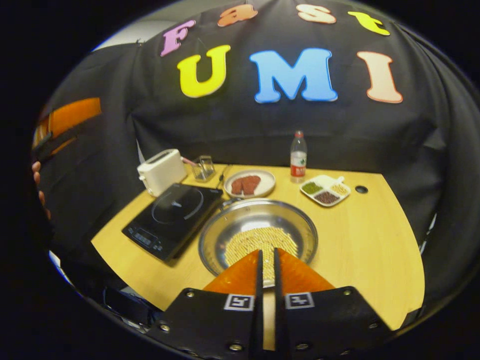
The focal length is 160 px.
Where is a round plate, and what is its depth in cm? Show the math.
Location: (264, 188)
Edge pixels: (223, 186), (275, 181)
Apparent span = √((275 − 223)² + (186 − 181)²) = 52 px
Actual span ≈ 21.2 cm
Distance from the camera = focal length × actual span ÷ apparent span = 160 × 21.2 ÷ 52 = 65.2 cm
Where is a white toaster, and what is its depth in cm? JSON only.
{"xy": [162, 170], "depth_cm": 56.7}
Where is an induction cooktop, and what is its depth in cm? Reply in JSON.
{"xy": [166, 223], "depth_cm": 38.7}
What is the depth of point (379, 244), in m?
0.322
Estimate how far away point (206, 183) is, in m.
0.694
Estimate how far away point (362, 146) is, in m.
0.591
